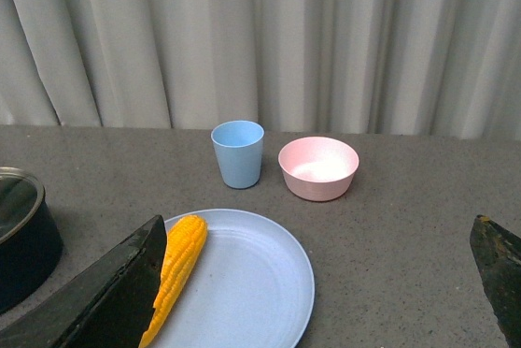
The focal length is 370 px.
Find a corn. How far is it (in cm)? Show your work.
Location: (188, 235)
Opposite edges: (152, 340), (193, 215)
Span in the image = √((193 − 152)² + (340 − 215)²) = 132 px
Actual span ≈ 14.3 cm
Distance = focal length × actual span ÷ span in the image = 370 × 14.3 ÷ 132 = 40.1 cm
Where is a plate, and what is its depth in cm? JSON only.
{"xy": [244, 307], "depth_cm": 38.9}
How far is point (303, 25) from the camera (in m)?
0.624
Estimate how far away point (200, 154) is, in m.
0.657
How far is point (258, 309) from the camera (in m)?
0.386
